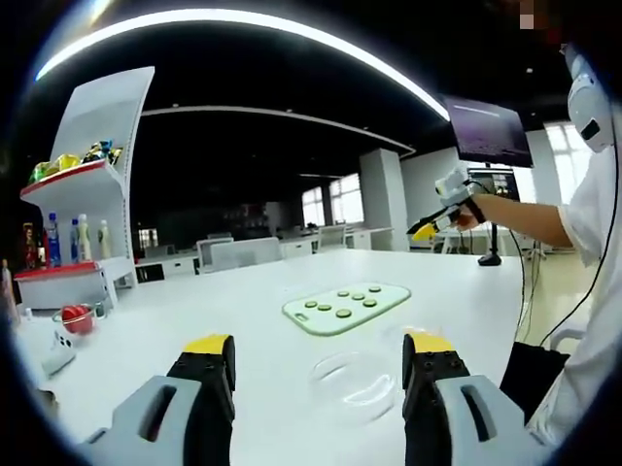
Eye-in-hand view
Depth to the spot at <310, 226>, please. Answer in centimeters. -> 495.5 cm
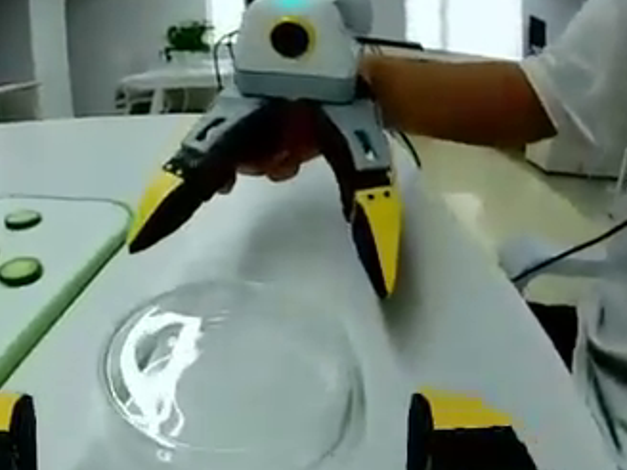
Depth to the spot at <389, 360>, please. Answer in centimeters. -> 18.4 cm
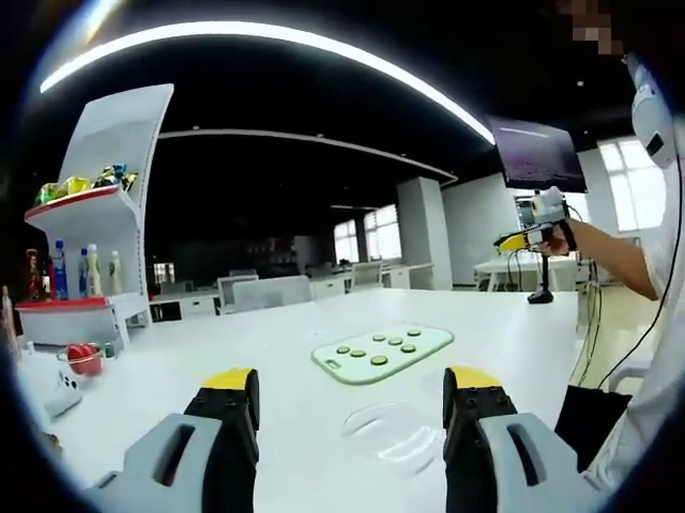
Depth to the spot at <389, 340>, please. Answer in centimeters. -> 49.0 cm
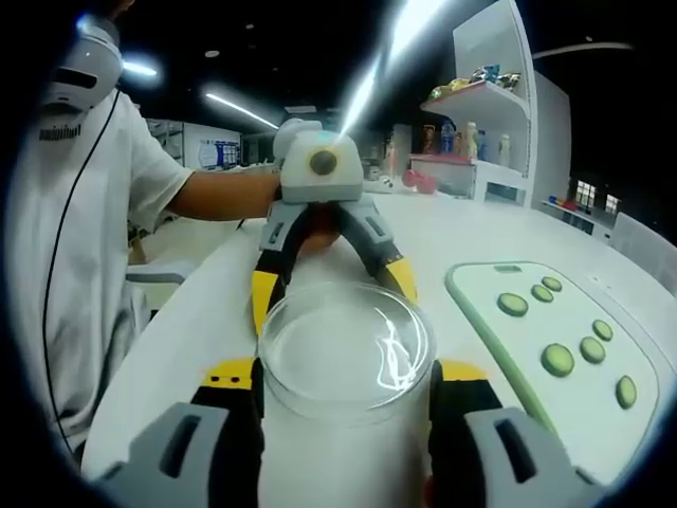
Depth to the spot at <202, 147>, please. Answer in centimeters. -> 460.9 cm
